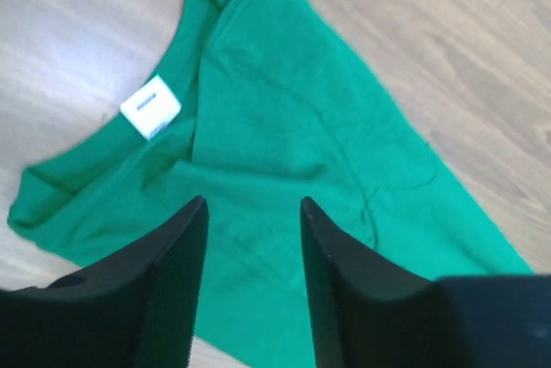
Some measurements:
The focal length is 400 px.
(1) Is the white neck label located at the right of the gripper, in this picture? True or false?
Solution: False
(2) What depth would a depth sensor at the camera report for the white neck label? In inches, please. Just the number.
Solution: 10.3
